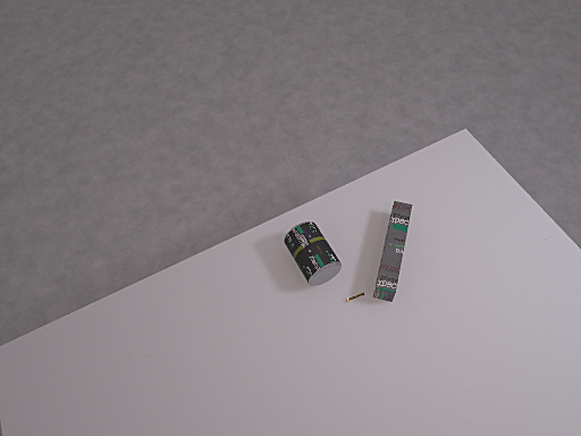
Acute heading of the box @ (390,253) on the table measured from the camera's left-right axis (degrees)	74 degrees
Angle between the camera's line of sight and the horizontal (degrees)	59 degrees
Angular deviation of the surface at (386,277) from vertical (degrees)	90 degrees
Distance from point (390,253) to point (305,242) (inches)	6.5 inches
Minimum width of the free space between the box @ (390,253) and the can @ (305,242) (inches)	2.8 inches
